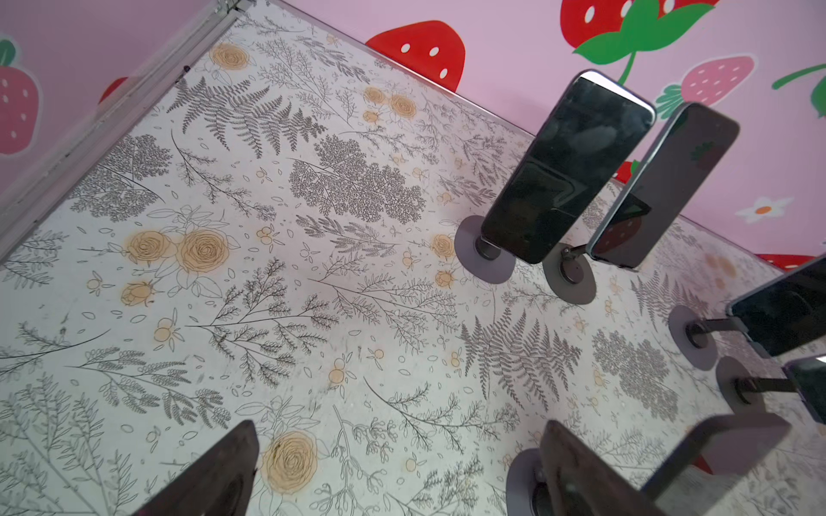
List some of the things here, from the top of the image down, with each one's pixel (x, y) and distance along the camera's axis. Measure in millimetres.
black smartphone: [597, 122]; 232 mm
black smartphone: [693, 141]; 264 mm
black phone stand: [486, 261]; 349 mm
black phone stand: [568, 272]; 374 mm
black phone stand: [690, 332]; 402 mm
black smartphone: [715, 456]; 145 mm

